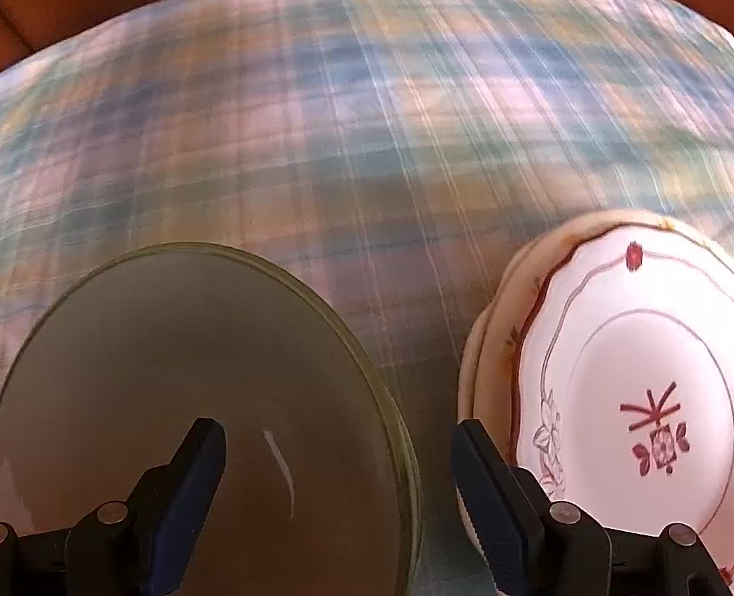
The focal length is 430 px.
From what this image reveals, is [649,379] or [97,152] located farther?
[97,152]

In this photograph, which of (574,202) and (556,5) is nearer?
(574,202)

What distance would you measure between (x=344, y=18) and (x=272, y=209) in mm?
205

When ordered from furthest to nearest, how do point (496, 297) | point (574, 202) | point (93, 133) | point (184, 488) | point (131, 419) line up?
point (93, 133) > point (574, 202) > point (496, 297) > point (131, 419) > point (184, 488)

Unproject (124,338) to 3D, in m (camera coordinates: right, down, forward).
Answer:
(-0.070, 0.011, 0.110)

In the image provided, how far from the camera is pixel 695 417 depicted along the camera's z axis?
6.05 inches

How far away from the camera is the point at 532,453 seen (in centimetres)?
12.3

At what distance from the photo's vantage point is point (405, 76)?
270 mm

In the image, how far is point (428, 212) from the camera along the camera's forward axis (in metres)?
0.222

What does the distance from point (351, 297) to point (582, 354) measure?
0.107 metres

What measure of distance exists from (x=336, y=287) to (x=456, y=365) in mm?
66

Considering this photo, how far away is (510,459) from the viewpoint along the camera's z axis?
4.81 inches

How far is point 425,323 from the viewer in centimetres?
19.6

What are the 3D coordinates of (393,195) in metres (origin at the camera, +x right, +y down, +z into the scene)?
(0.014, -0.055, 0.226)

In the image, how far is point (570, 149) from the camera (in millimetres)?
246

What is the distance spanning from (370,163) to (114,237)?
0.151 metres

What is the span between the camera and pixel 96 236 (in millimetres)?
214

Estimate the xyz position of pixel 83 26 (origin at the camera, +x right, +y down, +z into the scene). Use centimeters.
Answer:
(-29.7, -30.0, 32.1)

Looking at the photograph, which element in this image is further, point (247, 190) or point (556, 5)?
point (556, 5)

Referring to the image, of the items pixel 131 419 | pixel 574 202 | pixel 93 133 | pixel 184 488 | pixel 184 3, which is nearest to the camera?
pixel 184 488

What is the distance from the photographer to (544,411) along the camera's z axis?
0.132 meters

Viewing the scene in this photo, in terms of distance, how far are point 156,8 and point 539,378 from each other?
17.70 inches

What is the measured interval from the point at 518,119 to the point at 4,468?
12.42 inches
